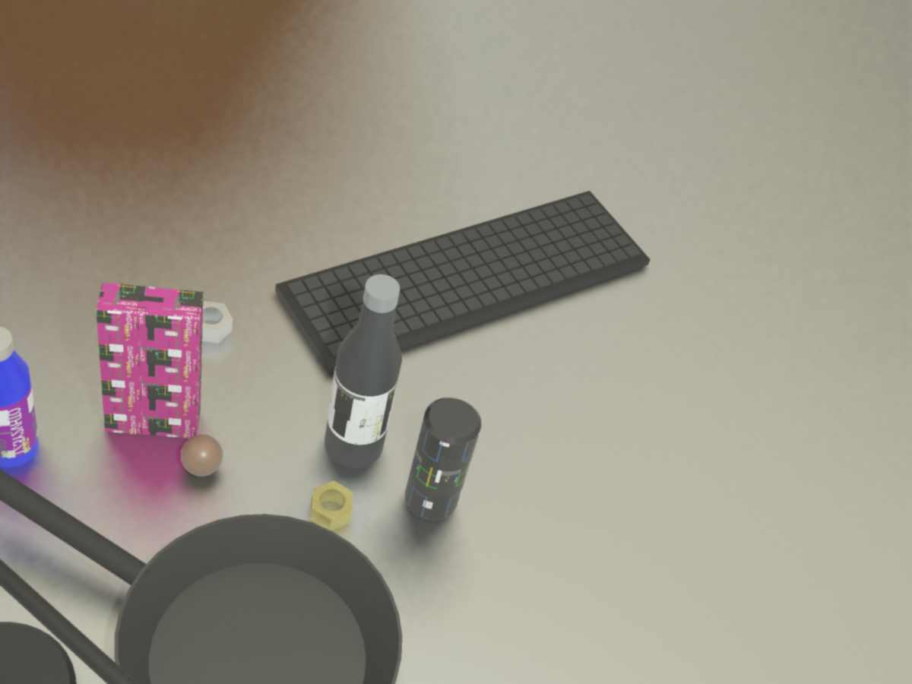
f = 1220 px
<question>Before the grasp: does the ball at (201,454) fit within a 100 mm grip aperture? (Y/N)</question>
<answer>Y.</answer>
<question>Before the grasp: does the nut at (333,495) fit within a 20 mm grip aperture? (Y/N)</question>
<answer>N.</answer>
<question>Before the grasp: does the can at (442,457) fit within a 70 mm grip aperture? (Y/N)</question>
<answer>Y.</answer>
